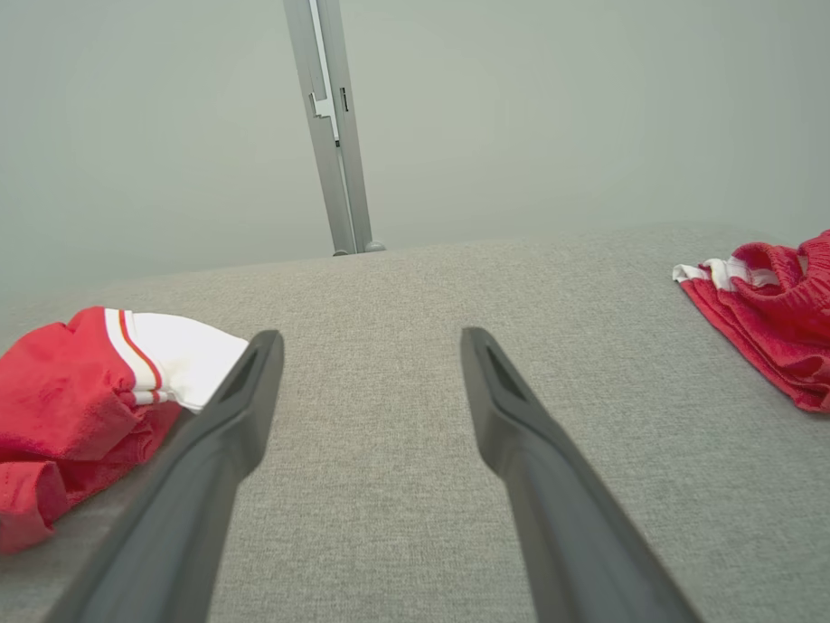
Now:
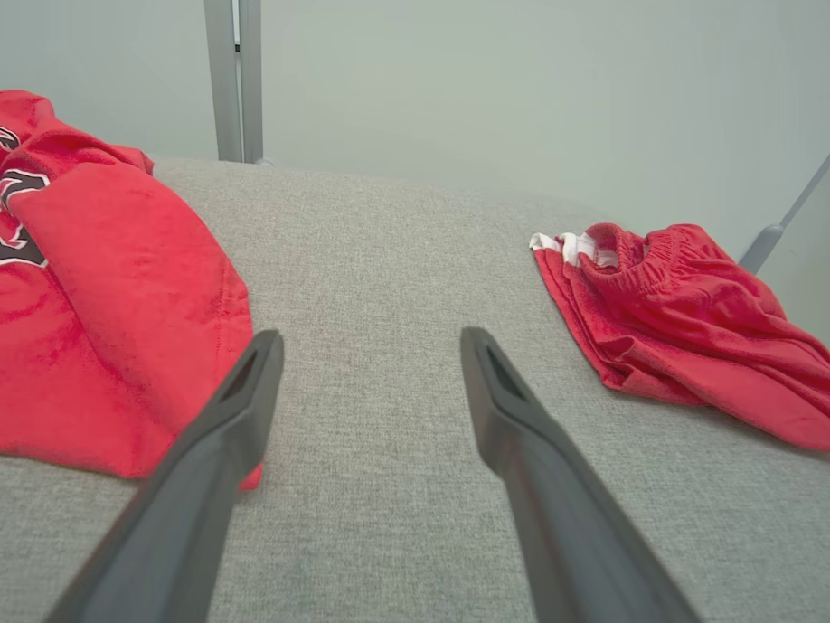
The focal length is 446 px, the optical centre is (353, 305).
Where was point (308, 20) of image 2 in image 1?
[396, 115]
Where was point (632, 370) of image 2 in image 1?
[828, 389]
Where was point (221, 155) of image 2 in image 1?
[336, 245]
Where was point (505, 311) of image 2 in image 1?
[671, 349]
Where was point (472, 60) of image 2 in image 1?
[555, 109]
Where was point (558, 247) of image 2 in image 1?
[706, 275]
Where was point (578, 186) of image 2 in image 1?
[696, 201]
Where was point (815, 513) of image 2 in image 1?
out of view
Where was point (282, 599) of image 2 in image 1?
out of view
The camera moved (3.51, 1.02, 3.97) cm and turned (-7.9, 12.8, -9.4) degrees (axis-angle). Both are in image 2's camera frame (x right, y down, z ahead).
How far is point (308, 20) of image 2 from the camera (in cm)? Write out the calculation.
In image 1: (396, 115)
Lens distortion: small
Without the rotation = (396, 115) rotated by (7.9, -12.8, 9.4) degrees = (334, 41)
Disparity in x = 334 - 308 = 26 px
Pixels from centre = 334 - 353 = -19 px
Depth = (focal length * move right - pixels from centre * move ahead) / disparity = (446 * 3.51 - (-19) * 3.97) / 26 = (1565.46 - (-75.43)) / 26 = 1640.89 / 26 = 63.1 cm
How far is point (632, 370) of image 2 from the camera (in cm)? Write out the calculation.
In image 1: (828, 389)
Lens distortion: too large to triangulate
Depth ≈ 22.5 cm
